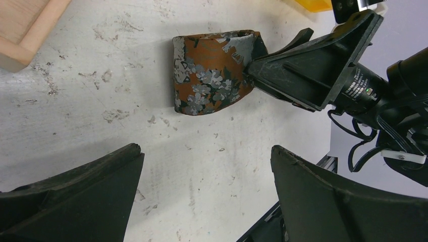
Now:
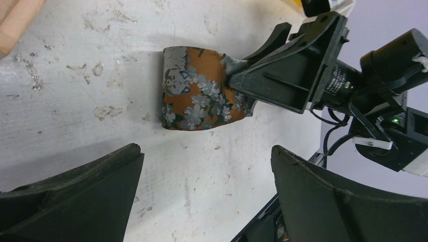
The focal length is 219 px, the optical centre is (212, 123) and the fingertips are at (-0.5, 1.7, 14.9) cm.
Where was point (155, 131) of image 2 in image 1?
[160, 133]
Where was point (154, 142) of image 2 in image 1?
[159, 143]
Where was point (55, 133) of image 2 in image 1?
[68, 135]
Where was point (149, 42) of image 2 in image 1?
[154, 49]
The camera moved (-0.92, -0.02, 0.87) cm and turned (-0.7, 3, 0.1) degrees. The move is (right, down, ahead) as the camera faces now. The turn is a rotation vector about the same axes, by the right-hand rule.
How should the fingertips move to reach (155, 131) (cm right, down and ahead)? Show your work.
Match in image 1: (160, 133)
Lens distortion: small
Corrected for the turn = (160, 133) rotated by (0.7, -3, -0.1) degrees = (148, 131)
Parallax in x = 148 - 155 = -7 px, too small to triangulate
Depth ≈ 20.5 cm
Right of the camera = (x - centre x) × depth / focal length = (155 - 212) × 20.5 / 219 = -5.3 cm
Down from the camera = (y - centre y) × depth / focal length = (131 - 123) × 20.5 / 219 = 0.7 cm
Offset = (right, down, depth) - fingertips = (-5.3, 0.7, 20.5) - (-0.5, 1.7, 14.9) = (-4.8, -1.0, 5.6) cm
Is that point where the fingertips would close? no
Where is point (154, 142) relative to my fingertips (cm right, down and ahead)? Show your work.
Match in image 1: (159, 143)
Lens distortion: small
Corrected for the turn = (159, 143) rotated by (0.7, -3, -0.1) degrees = (147, 141)
Parallax in x = 147 - 154 = -7 px, too small to triangulate
Depth ≈ 20.5 cm
Right of the camera = (x - centre x) × depth / focal length = (154 - 212) × 20.5 / 219 = -5.4 cm
Down from the camera = (y - centre y) × depth / focal length = (142 - 123) × 20.5 / 219 = 1.8 cm
Offset = (right, down, depth) - fingertips = (-5.4, 1.8, 20.5) - (-0.5, 1.7, 14.9) = (-4.9, 0.1, 5.6) cm
Is that point where the fingertips would close? no
